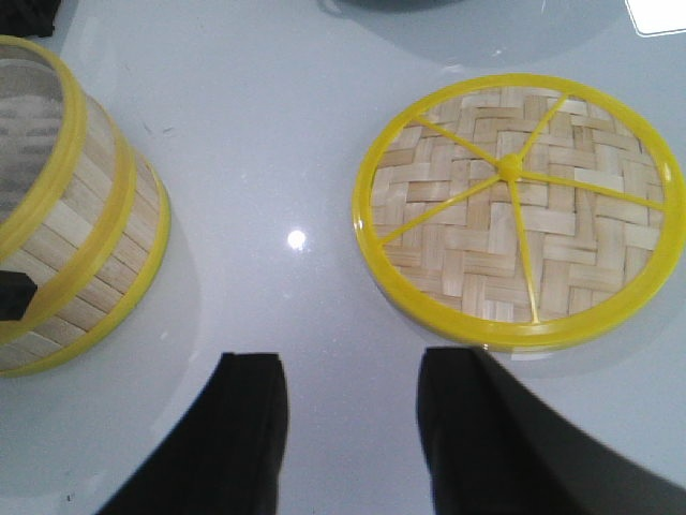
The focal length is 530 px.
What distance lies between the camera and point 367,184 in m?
0.395

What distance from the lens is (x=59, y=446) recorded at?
14.41 inches

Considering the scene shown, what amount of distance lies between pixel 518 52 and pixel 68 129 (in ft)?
1.172

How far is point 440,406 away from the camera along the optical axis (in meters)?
0.091

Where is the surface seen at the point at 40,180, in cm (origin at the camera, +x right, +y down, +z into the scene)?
(-17.5, -3.8, 31.1)

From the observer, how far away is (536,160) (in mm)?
356

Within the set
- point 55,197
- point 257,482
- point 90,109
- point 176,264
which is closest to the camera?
point 257,482

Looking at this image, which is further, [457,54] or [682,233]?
[457,54]

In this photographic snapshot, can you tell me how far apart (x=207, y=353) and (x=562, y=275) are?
0.800 feet

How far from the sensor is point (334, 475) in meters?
0.324

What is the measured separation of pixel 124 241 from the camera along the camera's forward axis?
0.379 meters

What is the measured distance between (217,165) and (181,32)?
186mm

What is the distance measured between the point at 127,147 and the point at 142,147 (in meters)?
0.086

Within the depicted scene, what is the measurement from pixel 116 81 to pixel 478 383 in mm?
539

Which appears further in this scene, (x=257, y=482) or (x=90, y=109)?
(x=90, y=109)

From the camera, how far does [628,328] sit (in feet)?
1.091

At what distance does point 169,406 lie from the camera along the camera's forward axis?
0.365 metres

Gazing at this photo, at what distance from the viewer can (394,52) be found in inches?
18.96

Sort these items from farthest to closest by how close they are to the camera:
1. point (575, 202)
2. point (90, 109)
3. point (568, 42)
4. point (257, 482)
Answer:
point (568, 42), point (90, 109), point (575, 202), point (257, 482)

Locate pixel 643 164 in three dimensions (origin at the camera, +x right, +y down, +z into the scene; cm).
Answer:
(20.3, -5.4, 35.6)

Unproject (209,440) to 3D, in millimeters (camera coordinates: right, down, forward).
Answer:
(-20, 29, 80)

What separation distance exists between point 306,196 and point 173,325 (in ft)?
0.465

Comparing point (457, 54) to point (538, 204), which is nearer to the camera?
point (538, 204)
